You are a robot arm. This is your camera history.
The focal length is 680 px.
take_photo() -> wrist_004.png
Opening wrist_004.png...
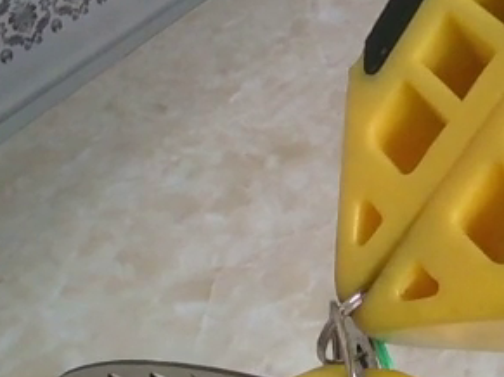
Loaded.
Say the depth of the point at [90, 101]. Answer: Maybe 70 cm.
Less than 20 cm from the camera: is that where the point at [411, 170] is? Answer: Yes.
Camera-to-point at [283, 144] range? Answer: Somewhere near 65 cm.
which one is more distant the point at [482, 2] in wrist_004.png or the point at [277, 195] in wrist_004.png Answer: Farther: the point at [277, 195] in wrist_004.png
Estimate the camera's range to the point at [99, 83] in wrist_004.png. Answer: Around 71 cm.
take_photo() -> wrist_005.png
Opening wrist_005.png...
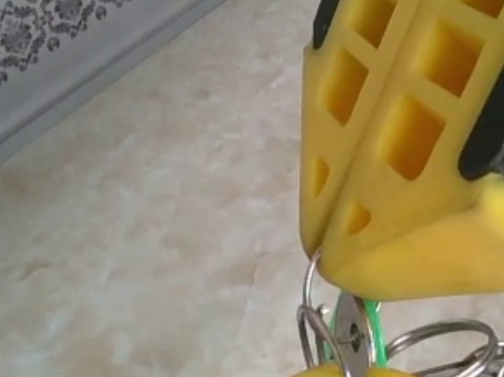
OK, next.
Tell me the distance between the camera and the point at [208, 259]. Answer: The point at [208, 259] sits about 56 cm away.
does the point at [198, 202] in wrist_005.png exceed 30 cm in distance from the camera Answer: Yes.
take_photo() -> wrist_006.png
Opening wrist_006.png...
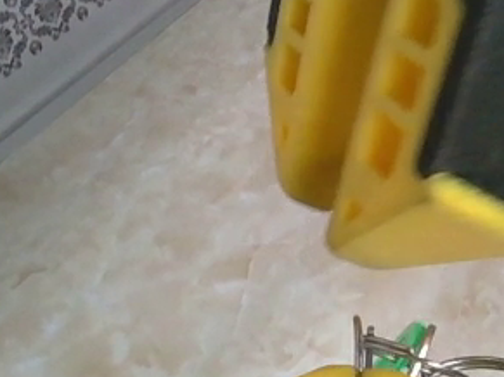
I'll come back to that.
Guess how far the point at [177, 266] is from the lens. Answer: I'd say 56 cm.
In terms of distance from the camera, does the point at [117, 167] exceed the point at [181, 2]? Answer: No.
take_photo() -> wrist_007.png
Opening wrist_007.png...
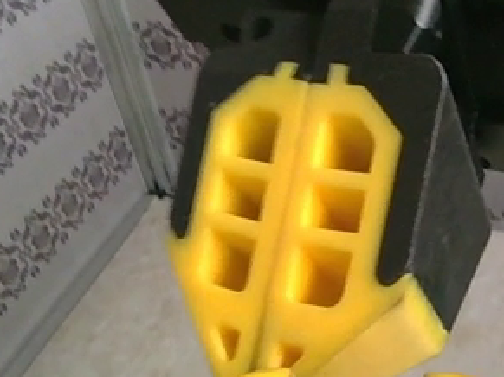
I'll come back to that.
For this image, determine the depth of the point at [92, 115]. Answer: The depth is 92 cm.
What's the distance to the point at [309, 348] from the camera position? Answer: 12 cm, roughly.
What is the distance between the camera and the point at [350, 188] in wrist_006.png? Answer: Roughly 12 cm from the viewpoint.
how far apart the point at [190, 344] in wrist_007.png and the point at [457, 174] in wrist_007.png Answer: Straight line: 67 cm.
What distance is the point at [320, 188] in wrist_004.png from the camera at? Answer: That's 61 cm.
